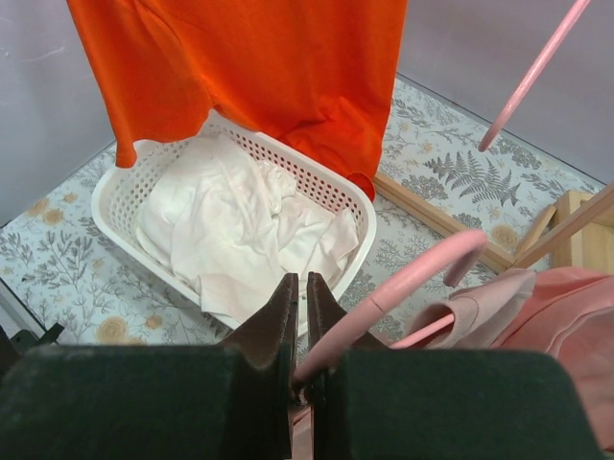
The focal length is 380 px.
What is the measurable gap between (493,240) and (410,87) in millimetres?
332

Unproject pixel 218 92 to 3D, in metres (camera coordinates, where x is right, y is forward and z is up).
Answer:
(-0.106, 0.445, 0.168)

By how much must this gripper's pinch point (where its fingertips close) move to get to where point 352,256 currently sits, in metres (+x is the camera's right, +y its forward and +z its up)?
(0.058, 0.321, -0.008)

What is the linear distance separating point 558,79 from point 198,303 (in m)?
0.621

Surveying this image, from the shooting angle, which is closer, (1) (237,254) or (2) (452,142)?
(1) (237,254)

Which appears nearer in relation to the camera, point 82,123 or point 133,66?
point 133,66

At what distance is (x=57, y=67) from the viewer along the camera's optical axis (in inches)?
21.76

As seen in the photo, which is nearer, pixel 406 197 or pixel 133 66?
pixel 133 66

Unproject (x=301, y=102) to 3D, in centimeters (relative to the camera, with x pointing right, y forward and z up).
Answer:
(-0.8, 55.1, 19.4)

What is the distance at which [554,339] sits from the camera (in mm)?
326

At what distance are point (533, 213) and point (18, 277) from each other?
77.8cm

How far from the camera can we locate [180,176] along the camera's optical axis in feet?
1.842

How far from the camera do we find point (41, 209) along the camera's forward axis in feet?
1.923

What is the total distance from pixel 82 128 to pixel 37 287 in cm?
28.1

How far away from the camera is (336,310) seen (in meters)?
0.102

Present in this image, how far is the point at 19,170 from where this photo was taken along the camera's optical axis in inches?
23.67

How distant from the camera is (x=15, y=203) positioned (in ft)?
2.062

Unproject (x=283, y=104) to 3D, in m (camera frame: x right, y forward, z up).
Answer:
(-0.034, 0.536, 0.184)

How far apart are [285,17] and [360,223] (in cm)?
26.5

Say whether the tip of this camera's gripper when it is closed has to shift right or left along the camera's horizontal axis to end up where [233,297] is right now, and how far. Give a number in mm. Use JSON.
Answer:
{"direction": "left", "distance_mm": 87}

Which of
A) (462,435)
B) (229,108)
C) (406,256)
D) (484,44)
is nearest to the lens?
(462,435)

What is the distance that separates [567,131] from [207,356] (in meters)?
0.755

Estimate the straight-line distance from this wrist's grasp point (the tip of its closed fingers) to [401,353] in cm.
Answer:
11.6

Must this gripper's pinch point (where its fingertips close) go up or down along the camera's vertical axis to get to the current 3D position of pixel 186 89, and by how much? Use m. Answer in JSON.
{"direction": "up", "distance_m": 0.177}

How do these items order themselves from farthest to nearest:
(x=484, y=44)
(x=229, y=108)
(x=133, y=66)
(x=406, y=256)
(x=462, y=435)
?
(x=484, y=44)
(x=406, y=256)
(x=229, y=108)
(x=133, y=66)
(x=462, y=435)

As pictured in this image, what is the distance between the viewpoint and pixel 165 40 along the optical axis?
1.156 feet

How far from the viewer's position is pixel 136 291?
52.6cm
